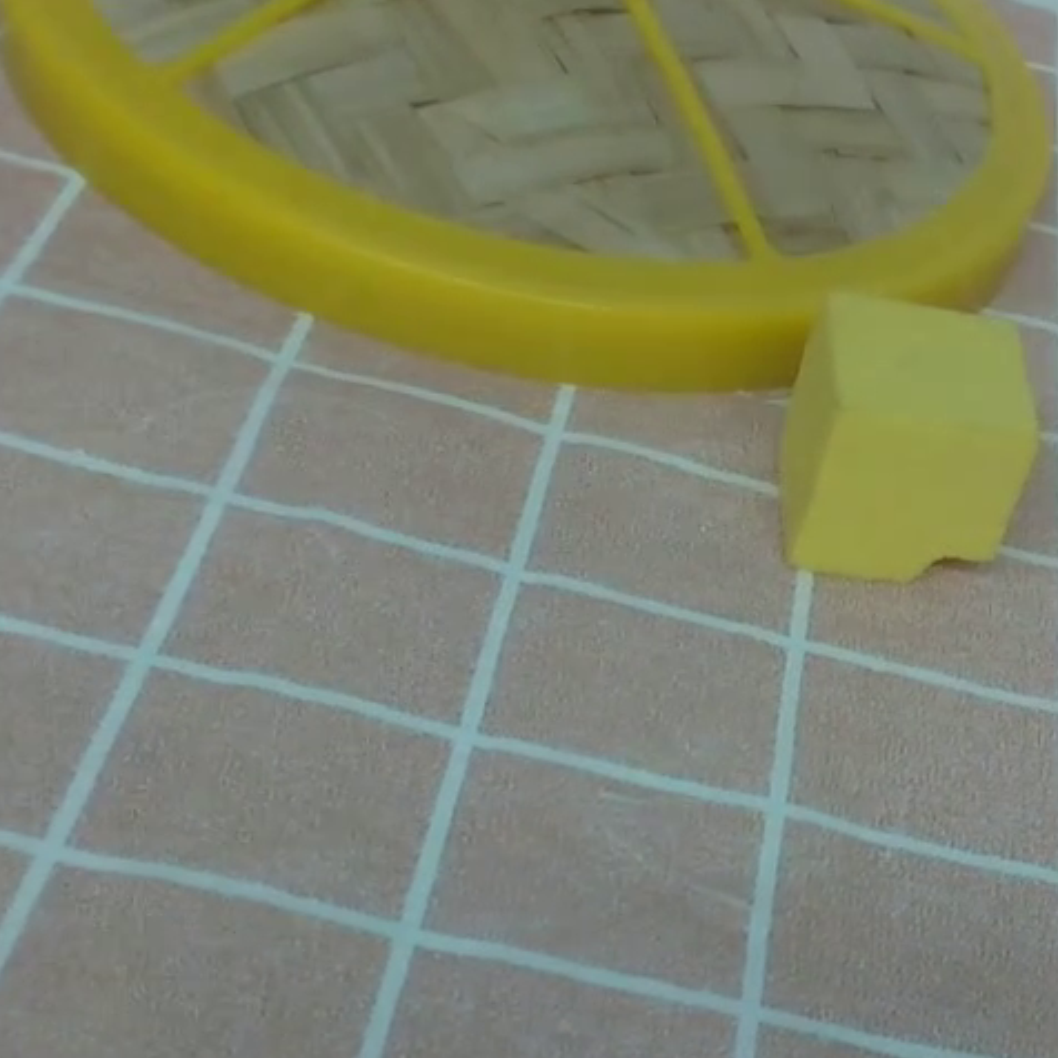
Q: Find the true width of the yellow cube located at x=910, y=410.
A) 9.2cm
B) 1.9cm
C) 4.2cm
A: C
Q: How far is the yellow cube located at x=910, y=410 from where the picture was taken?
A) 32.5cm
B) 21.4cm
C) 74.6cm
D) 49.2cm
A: A
